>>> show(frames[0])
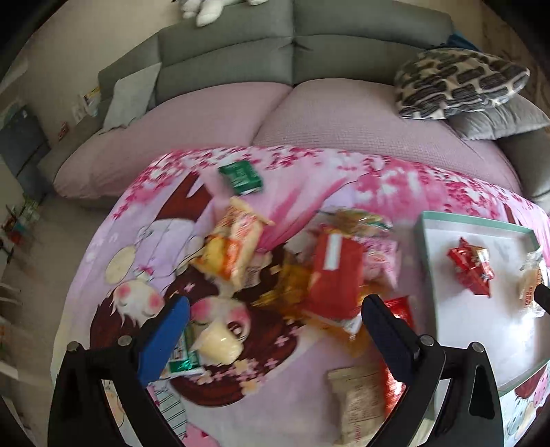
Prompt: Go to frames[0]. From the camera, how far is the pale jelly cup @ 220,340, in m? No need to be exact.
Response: 0.17 m.

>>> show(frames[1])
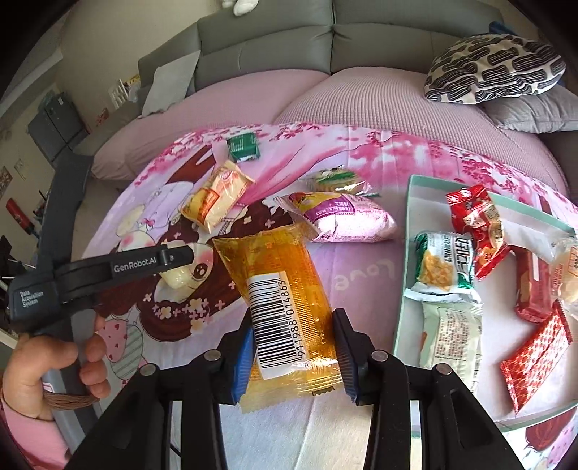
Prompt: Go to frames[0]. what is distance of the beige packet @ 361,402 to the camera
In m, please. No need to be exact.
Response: 0.13 m.

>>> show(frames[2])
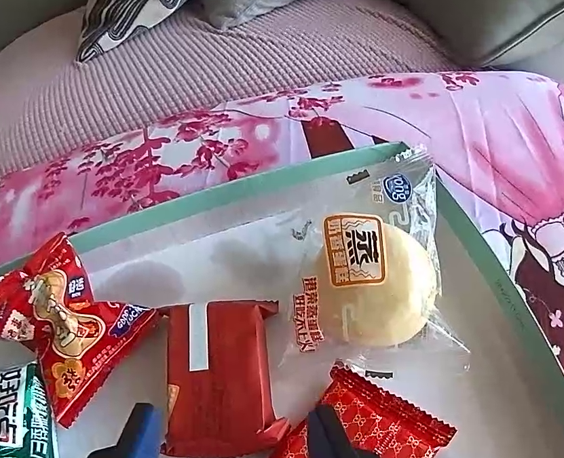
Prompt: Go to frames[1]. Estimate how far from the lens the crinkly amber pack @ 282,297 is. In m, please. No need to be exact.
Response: 0.11 m.

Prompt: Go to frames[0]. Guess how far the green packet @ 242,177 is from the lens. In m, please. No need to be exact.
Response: 0.28 m.

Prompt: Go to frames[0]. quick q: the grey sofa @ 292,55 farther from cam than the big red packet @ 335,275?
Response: Yes.

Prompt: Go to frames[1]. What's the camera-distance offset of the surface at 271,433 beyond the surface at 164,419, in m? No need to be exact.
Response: 0.08 m.

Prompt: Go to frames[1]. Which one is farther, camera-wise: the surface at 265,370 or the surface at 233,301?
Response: The surface at 233,301.

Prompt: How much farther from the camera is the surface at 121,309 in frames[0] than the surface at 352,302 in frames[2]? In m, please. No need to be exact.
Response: 0.05 m.

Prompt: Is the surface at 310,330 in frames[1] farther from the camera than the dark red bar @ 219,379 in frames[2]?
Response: No.

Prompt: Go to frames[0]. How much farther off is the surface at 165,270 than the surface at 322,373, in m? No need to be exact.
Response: 0.08 m.

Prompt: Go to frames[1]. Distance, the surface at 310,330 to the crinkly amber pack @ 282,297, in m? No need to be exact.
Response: 0.02 m.

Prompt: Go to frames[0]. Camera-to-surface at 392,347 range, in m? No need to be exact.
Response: 0.07 m.

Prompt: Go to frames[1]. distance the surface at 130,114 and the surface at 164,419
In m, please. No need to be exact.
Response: 2.04 m.

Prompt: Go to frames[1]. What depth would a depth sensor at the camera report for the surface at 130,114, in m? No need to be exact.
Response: 1.14 m.

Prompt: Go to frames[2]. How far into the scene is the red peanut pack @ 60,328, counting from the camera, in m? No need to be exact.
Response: 0.17 m.

